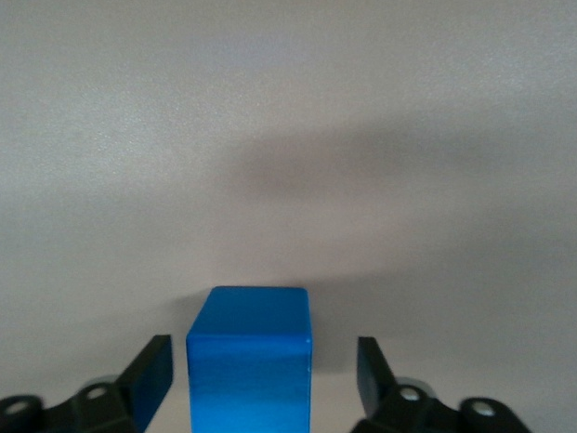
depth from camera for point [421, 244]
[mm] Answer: 178 millimeters
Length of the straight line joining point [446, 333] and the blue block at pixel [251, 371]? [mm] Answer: 108 millimeters
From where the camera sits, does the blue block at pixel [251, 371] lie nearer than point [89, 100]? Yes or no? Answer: yes
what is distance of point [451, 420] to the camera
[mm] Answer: 102 millimeters
